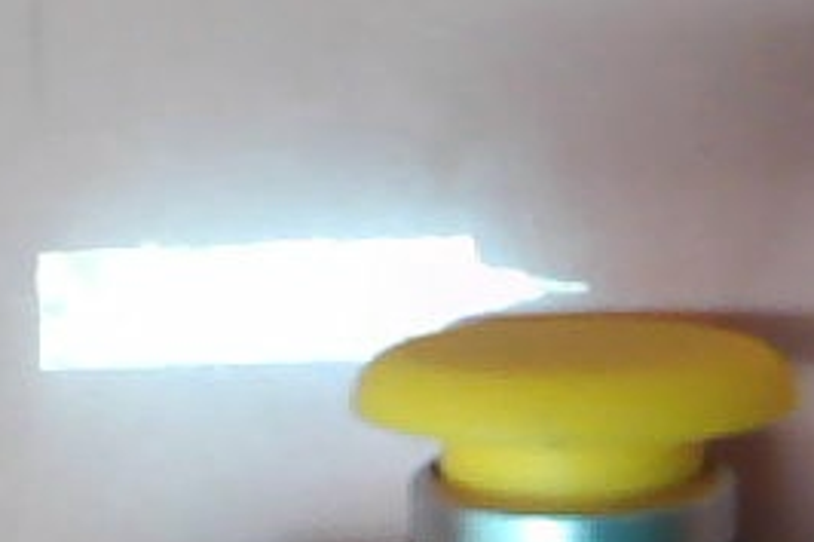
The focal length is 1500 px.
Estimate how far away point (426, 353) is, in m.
0.13
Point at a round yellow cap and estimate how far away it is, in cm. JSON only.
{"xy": [561, 414], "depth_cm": 12.0}
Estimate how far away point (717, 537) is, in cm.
12.8
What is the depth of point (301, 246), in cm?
15.6
